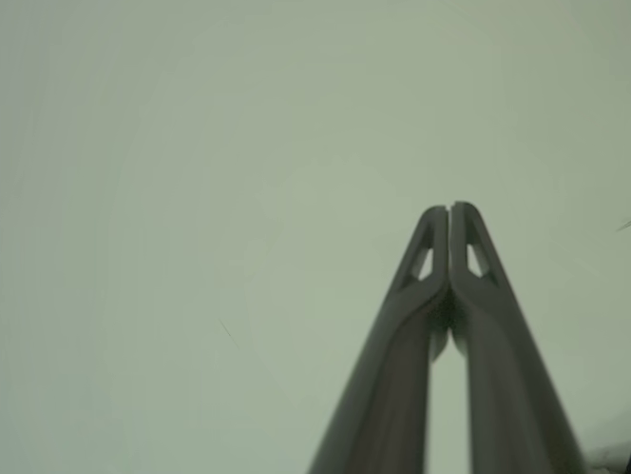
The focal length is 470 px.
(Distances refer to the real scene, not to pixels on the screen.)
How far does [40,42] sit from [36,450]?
0.64 meters

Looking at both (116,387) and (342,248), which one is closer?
(342,248)

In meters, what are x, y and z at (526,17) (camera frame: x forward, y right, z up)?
(0.466, 0.228, 0.242)

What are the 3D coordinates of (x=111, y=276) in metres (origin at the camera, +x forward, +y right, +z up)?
(0.710, -0.265, -0.050)

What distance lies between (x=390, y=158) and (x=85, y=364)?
562 mm

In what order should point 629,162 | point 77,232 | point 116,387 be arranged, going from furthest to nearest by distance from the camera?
point 116,387 → point 77,232 → point 629,162

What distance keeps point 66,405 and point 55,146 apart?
46.1cm

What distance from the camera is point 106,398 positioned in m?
0.85

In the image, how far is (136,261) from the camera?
69.5 centimetres

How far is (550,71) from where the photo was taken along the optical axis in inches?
19.78

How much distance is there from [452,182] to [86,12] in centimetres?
44.3

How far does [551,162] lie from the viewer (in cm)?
58.4

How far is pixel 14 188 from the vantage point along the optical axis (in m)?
0.63

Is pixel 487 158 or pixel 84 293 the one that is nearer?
pixel 487 158

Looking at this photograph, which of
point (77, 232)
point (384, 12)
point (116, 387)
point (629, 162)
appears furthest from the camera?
point (116, 387)

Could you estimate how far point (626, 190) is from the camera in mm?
602

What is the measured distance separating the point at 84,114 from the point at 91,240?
175 mm

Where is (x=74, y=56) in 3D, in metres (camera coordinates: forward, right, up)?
(0.530, -0.242, 0.186)

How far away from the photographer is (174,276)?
2.324 feet

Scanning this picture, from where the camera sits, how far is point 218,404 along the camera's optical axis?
0.84 metres

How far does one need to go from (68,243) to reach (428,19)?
0.53 meters

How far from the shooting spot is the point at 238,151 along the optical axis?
1.932 feet

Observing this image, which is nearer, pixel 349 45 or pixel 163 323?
pixel 349 45
